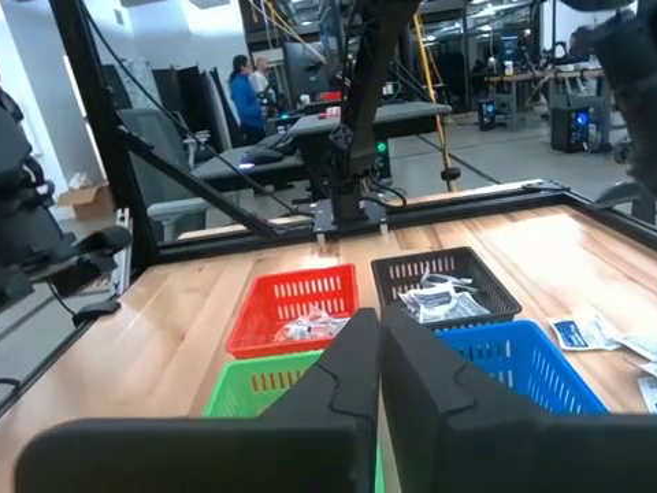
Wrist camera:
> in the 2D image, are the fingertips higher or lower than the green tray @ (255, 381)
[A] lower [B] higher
[B] higher
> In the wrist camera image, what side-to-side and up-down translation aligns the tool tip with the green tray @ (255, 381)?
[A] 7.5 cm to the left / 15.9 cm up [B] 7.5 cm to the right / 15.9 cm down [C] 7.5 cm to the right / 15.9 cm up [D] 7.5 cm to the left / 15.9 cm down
[D] 7.5 cm to the left / 15.9 cm down
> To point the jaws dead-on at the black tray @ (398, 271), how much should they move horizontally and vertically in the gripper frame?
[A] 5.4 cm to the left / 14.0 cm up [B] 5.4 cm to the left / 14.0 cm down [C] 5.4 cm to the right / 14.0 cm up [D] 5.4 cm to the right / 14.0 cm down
[D] 5.4 cm to the right / 14.0 cm down
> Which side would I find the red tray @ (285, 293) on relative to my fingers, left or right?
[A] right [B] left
[B] left
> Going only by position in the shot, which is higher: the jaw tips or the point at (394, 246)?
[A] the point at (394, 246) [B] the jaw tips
[A] the point at (394, 246)
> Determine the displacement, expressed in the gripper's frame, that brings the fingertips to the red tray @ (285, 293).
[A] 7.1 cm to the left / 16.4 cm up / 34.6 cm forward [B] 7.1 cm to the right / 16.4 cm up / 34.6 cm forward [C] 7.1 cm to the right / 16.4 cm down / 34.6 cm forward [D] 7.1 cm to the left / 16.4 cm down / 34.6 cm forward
[D] 7.1 cm to the left / 16.4 cm down / 34.6 cm forward
